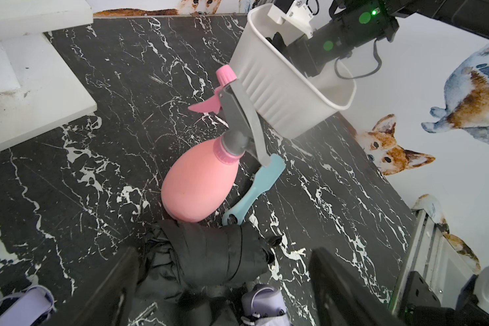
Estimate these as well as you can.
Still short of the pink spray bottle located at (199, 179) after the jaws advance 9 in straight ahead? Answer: no
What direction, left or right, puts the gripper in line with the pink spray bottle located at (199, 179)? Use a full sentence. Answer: For alignment with the pink spray bottle located at (199, 179), the direction of travel is left.
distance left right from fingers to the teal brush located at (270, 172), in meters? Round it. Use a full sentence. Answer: For the fingers to line up with the teal brush located at (270, 172), the hand should shift 0.08 m right.
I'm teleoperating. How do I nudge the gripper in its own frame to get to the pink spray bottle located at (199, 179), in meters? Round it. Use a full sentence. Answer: In the end effector's own frame, reaching the pink spray bottle located at (199, 179) takes a move of 0.03 m left, 0.06 m down and 0.13 m forward.
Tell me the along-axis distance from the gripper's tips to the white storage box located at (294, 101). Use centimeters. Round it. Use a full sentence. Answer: Moving straight along its axis, the tool tip reaches the level of the white storage box located at (294, 101) after 32 cm.
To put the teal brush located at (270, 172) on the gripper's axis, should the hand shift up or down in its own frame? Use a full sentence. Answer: For pointing at the teal brush located at (270, 172), the required vertical shift in the tool frame is down.
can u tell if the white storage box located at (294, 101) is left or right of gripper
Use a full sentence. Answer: The side of the gripper that the white storage box located at (294, 101) is on is the right.
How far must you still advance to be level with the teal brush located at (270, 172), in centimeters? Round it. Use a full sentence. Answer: Along the gripper's pointing direction, the teal brush located at (270, 172) lies ahead of the fingertips by 26 cm.
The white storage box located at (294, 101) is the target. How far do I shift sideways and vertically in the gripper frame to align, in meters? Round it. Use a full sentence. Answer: To center the white storage box located at (294, 101) on the tool axis, the gripper moves 0.13 m right and 0.04 m down.
